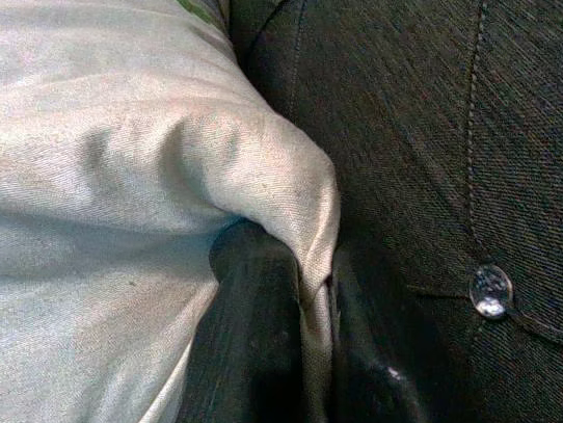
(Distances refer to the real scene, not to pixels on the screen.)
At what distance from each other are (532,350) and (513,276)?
0.021 meters

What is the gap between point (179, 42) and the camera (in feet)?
0.552

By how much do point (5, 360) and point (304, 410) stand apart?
0.226ft

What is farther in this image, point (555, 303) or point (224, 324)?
point (555, 303)

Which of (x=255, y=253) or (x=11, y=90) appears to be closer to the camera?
(x=255, y=253)

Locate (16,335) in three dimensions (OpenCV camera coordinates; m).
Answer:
(-0.059, 0.028, 0.093)

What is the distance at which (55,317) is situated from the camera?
0.309ft

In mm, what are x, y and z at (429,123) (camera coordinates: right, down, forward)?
(51, -31, 148)

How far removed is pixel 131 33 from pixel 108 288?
106 millimetres

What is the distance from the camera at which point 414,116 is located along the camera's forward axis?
155mm

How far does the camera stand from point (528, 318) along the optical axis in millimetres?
120

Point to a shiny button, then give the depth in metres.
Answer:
[491,289], 0.130 metres

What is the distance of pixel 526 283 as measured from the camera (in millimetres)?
120

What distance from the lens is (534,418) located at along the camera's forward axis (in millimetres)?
121

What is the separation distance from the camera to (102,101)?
4.05 inches

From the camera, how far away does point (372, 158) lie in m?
0.182

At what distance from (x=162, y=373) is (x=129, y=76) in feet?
0.261
